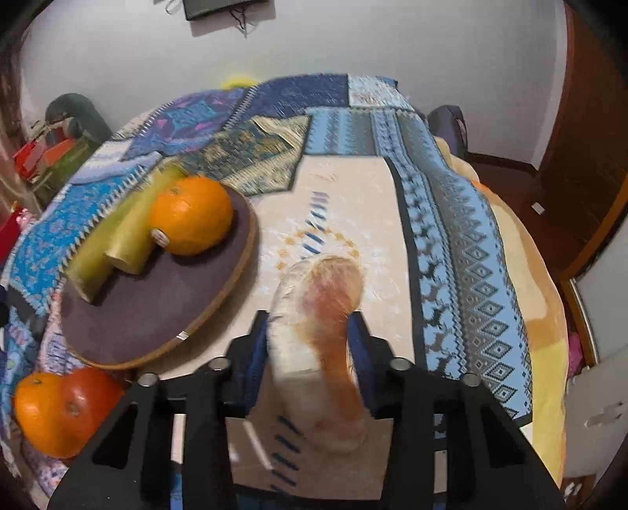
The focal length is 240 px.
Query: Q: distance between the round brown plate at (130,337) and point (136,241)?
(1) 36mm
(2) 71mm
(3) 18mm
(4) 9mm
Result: 2
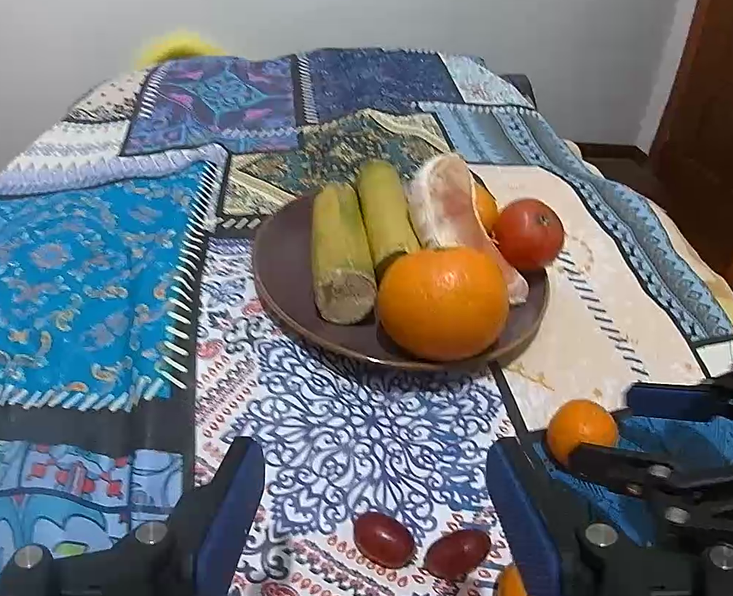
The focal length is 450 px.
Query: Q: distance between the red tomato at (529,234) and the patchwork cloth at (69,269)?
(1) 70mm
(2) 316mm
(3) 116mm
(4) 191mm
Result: 2
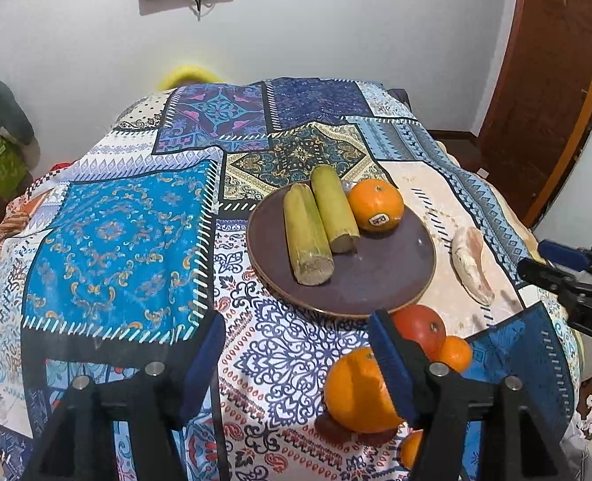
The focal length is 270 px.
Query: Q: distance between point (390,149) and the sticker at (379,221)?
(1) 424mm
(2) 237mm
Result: 2
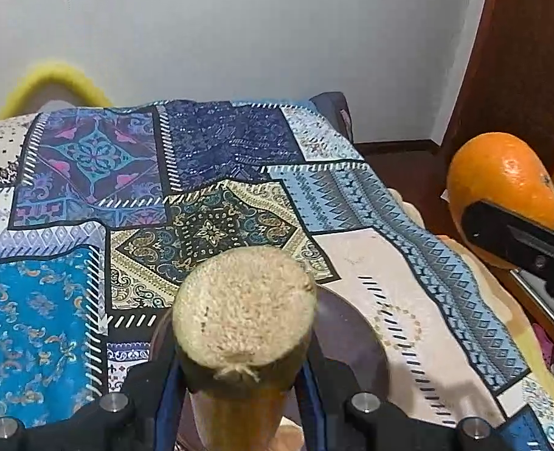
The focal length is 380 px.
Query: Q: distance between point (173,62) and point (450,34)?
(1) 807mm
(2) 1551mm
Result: 2
